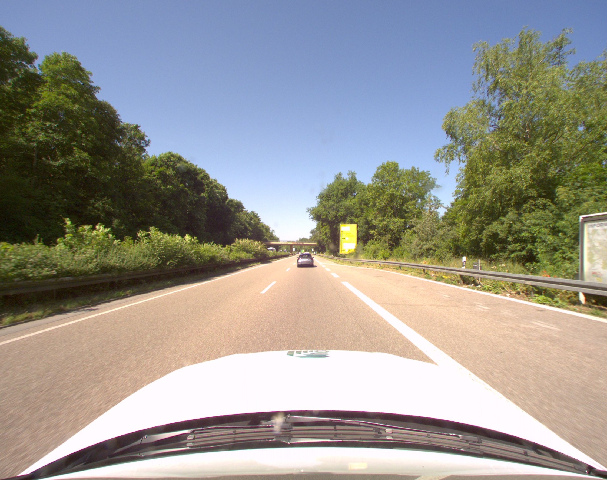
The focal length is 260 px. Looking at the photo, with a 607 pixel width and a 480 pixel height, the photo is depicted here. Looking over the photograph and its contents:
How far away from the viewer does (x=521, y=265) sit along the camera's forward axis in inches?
485

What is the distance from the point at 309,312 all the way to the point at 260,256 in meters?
31.4

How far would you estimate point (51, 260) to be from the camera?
747 cm

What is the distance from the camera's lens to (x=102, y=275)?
8.79 metres

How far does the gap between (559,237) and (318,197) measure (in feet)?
139

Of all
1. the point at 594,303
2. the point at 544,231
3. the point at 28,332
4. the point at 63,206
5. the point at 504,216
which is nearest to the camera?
the point at 28,332

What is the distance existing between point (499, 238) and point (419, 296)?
7782 millimetres

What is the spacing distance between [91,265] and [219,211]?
6480 cm

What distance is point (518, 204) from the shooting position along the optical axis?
12.7 meters

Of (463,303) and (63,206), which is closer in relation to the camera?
(463,303)

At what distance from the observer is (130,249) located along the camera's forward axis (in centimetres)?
1042

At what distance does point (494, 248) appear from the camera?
13.5 metres

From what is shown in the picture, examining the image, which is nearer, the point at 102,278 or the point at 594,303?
the point at 594,303

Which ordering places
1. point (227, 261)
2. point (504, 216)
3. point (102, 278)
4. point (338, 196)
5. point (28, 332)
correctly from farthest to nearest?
point (338, 196), point (227, 261), point (504, 216), point (102, 278), point (28, 332)

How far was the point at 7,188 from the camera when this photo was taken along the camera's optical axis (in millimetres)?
20374

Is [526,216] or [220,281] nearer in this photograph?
[526,216]

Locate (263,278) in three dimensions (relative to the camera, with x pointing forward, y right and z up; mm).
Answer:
(15710, -2410, -2291)

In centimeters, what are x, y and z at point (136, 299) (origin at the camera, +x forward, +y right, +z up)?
(881, -566, -199)

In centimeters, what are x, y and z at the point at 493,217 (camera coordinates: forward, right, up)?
(1373, 993, 115)

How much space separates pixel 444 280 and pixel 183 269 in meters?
14.0

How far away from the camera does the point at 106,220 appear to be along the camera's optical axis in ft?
93.8

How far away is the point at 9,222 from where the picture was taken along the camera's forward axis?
20.8 meters

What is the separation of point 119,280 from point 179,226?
48180 mm
